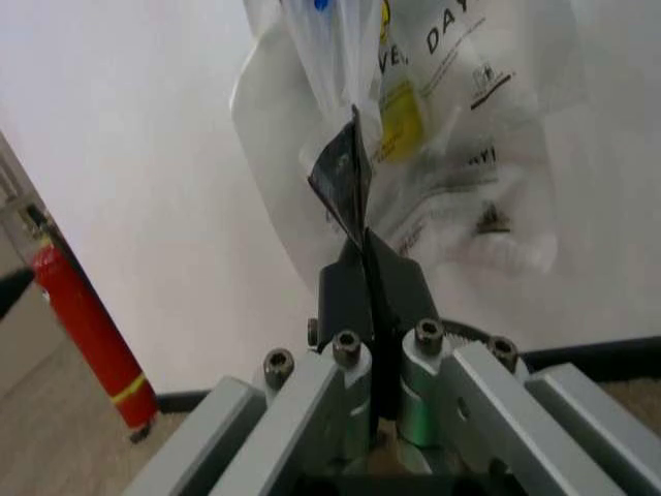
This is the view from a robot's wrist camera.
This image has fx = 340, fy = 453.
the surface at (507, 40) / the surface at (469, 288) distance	25.8 centimetres
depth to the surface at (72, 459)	93.7 centimetres
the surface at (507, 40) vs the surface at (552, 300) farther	the surface at (552, 300)
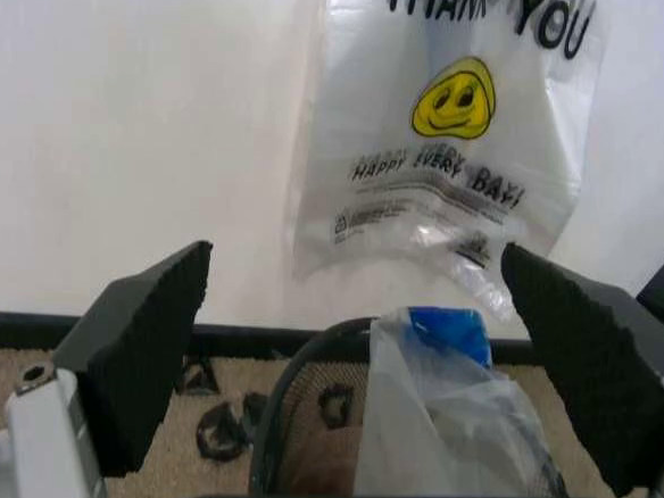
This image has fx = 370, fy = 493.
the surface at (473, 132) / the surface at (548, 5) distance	10.7 centimetres
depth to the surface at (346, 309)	55.9 centimetres
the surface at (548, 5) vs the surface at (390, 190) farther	the surface at (390, 190)
